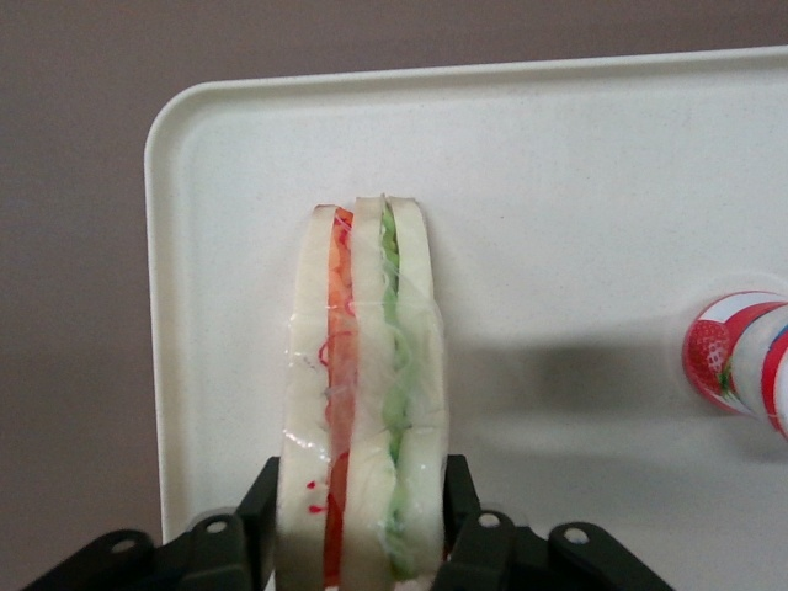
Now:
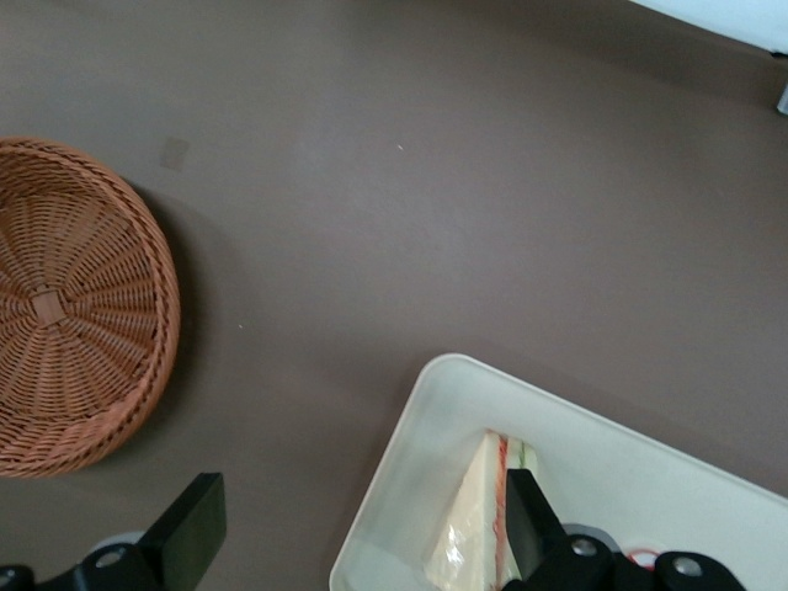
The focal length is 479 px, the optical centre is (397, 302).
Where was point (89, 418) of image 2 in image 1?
out of view
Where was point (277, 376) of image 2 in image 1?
out of view
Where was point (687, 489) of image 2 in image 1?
[754, 134]
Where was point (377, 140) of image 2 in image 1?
out of view
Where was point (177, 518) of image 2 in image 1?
on the gripper
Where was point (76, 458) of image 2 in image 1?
out of view
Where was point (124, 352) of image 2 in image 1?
out of view
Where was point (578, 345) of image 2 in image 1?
out of view
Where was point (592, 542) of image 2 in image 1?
on the gripper
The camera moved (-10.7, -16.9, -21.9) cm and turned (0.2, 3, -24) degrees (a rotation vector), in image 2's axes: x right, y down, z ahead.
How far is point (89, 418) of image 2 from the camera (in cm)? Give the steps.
In image 1: out of view, so can't triangulate
Depth by eye ≈ 45.6 cm
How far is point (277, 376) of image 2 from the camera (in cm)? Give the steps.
In image 1: out of view, so can't triangulate
Depth by eye ≈ 45.1 cm
